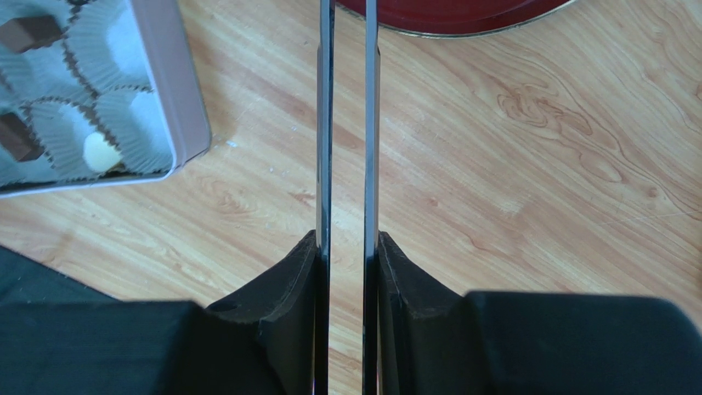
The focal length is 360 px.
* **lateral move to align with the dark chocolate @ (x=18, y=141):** 25.7 centimeters to the left
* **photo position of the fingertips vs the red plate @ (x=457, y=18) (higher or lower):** lower
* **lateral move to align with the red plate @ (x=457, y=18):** 7.8 centimeters to the right
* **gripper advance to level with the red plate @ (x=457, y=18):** 17.0 centimeters
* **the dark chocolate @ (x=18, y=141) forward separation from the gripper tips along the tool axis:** 12.5 centimeters
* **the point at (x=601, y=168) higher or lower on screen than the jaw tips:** higher
